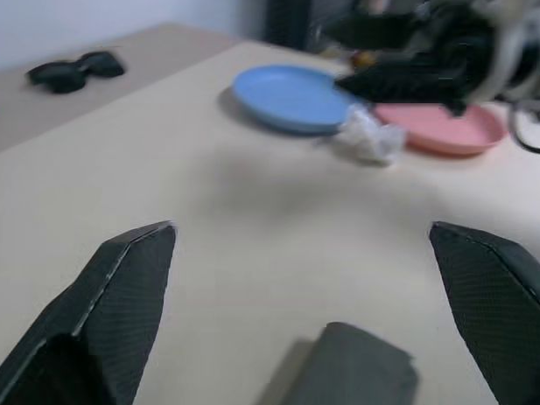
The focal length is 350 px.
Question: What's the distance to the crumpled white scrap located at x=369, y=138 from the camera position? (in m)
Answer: 0.395 m

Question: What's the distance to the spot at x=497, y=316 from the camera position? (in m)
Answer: 0.070 m

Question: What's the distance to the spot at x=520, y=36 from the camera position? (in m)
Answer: 0.214 m

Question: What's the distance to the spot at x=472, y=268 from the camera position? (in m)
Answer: 0.080 m

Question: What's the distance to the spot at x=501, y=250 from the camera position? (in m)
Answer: 0.072 m

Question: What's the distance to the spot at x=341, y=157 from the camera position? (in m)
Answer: 0.413 m

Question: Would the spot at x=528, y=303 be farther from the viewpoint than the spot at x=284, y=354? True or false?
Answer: false

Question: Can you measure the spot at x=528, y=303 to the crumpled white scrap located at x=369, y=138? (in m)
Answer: 0.353 m

